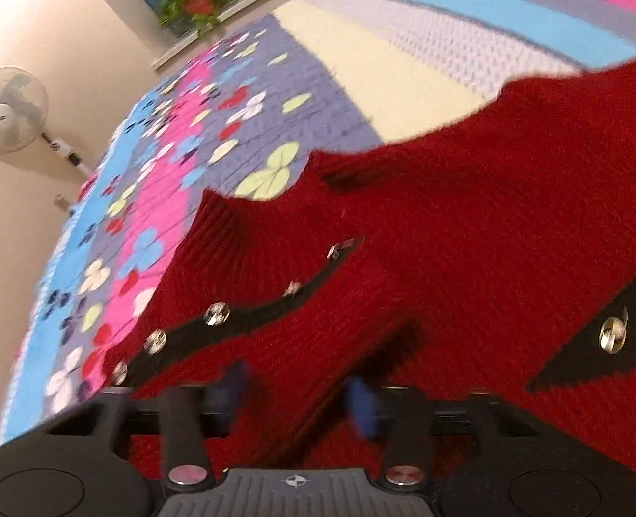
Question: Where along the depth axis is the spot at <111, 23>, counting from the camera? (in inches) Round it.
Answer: ~49 in

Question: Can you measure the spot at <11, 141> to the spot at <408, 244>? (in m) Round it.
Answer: ~1.84 m

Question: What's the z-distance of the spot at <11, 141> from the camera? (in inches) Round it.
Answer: ~47 in

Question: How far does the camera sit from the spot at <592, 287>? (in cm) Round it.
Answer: ~12 cm

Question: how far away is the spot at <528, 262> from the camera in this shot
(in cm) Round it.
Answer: ~15 cm

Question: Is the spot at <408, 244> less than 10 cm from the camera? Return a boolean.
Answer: false

